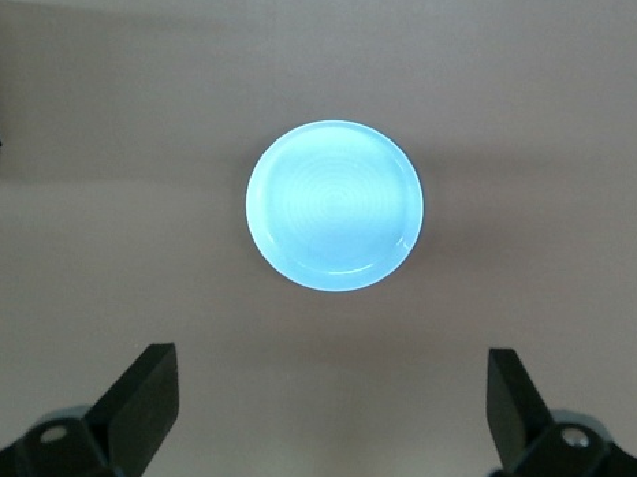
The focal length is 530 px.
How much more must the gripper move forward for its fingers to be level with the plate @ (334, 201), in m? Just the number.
0.407

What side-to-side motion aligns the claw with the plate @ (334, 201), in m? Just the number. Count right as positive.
-0.027

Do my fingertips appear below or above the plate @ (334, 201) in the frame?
below

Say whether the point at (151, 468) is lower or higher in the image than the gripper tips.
lower

